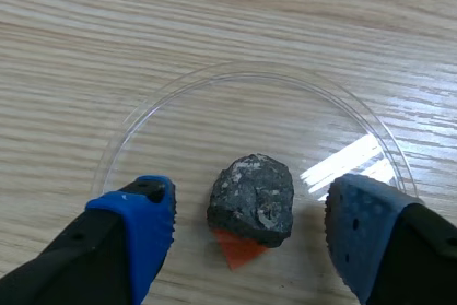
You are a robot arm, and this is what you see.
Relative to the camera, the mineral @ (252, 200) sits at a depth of 11.2cm.
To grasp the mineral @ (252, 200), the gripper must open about 2.2cm.
